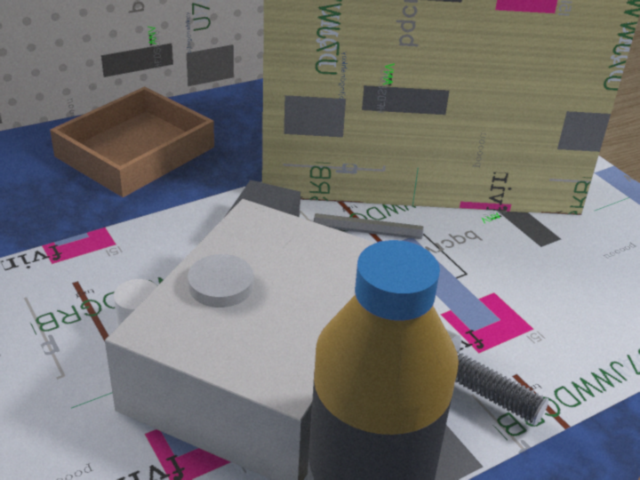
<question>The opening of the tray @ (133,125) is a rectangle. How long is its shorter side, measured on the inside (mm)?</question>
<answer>67</answer>
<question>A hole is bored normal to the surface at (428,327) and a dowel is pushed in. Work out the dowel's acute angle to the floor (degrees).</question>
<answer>27</answer>
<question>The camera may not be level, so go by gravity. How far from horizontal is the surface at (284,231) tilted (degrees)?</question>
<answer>0</answer>
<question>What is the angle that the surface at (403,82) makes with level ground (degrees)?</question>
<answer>90</answer>
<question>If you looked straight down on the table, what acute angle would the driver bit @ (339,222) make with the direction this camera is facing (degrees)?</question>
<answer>85</answer>
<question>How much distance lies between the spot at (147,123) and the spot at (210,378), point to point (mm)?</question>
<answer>314</answer>
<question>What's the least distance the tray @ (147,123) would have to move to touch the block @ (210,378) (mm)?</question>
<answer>109</answer>
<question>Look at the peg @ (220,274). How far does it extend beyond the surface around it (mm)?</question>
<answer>7</answer>
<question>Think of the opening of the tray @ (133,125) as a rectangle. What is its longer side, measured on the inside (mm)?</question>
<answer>81</answer>
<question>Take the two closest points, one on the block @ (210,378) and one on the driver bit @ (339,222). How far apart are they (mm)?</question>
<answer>54</answer>
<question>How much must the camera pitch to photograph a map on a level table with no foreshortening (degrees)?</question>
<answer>52</answer>
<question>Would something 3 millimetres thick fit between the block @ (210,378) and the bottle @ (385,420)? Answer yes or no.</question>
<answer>Yes.</answer>
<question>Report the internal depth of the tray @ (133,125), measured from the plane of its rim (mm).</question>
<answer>19</answer>
